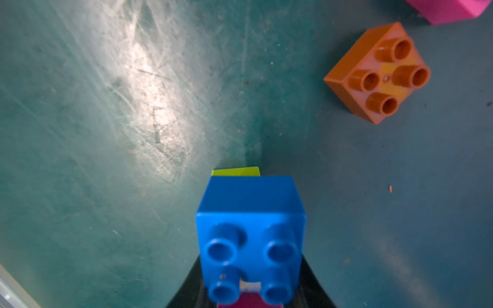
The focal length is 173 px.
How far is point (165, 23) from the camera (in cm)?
8.4
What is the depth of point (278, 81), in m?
0.097
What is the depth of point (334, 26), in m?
0.089
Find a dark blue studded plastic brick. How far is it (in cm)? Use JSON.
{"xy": [250, 213], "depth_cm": 6.1}
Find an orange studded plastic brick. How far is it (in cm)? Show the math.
Position in the image: (379, 74)
Opposite edges: (354, 44), (405, 99)
Span in the image = sqrt((405 - 354)^2 + (99 - 44)^2) = 75 px
Physical span ≈ 3.6 cm
Depth = focal length * physical span / span in the image = 173 * 3.6 / 75 = 8.3 cm
